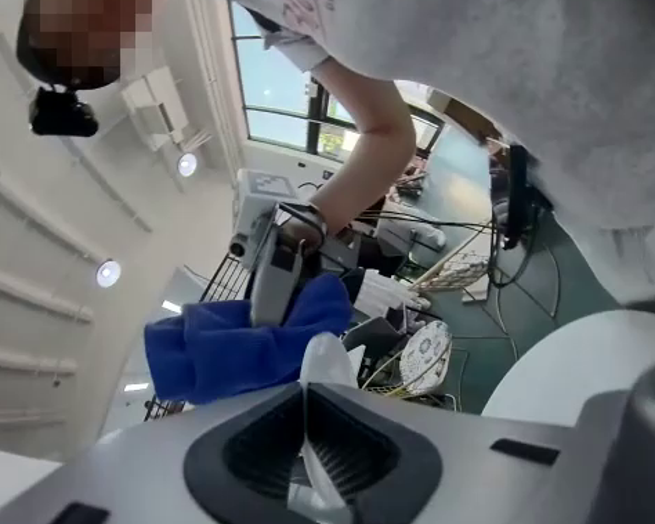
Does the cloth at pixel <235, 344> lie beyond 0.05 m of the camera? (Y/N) Y
